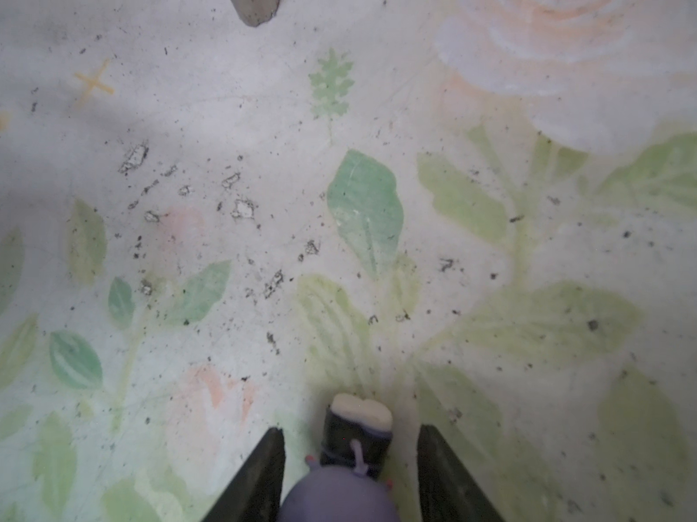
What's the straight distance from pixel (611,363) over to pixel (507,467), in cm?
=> Roughly 4.8 centimetres.
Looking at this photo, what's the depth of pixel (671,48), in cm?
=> It's about 11.7 centimetres away.
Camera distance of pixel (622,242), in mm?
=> Depth: 104 millimetres.
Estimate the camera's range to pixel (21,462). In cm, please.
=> 12.6 centimetres or so.
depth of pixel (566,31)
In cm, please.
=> Around 12.7 centimetres.
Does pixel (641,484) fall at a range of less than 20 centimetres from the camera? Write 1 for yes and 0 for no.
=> 1
